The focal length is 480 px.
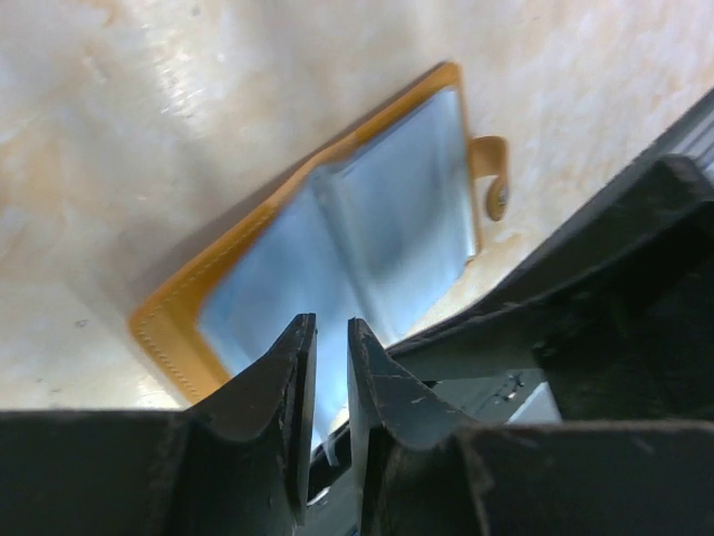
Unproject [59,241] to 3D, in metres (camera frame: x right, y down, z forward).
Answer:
(-0.080, -0.007, 0.124)

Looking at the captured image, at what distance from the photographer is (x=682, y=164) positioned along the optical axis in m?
0.143

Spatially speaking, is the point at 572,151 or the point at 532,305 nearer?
the point at 532,305

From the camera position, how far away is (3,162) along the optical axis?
0.109 m

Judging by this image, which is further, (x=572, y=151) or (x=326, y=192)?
(x=572, y=151)

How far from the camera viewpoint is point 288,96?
154 mm

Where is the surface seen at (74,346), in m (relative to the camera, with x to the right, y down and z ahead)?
(-0.084, 0.023, 0.137)

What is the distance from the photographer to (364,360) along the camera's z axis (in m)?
0.105

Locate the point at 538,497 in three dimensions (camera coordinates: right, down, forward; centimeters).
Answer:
(1.1, 1.4, 3.0)

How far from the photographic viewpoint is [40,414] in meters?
0.032

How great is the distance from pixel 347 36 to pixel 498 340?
0.117 meters

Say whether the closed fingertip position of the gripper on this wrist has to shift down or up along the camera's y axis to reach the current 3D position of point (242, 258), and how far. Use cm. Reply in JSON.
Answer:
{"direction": "up", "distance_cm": 2.2}

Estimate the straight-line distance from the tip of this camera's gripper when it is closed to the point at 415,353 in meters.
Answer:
0.041

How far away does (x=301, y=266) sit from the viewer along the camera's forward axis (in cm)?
17.4

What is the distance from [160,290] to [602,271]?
0.138 m

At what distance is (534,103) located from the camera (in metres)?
0.250

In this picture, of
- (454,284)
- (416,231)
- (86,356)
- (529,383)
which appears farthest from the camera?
(529,383)

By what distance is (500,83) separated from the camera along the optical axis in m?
0.224

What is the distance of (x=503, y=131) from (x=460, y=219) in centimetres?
5.1

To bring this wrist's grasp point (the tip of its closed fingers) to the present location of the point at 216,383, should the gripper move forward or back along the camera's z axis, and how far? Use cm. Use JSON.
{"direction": "forward", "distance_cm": 2.4}

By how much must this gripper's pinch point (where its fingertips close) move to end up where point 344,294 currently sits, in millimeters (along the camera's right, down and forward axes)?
(4, -9, 47)

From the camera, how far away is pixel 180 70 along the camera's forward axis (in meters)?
0.128

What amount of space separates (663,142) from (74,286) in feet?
1.412

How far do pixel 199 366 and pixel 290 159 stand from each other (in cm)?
7.8

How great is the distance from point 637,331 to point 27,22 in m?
0.191

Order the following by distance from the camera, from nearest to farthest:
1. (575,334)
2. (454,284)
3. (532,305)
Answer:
1. (532,305)
2. (575,334)
3. (454,284)

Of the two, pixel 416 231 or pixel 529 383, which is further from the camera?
pixel 529 383
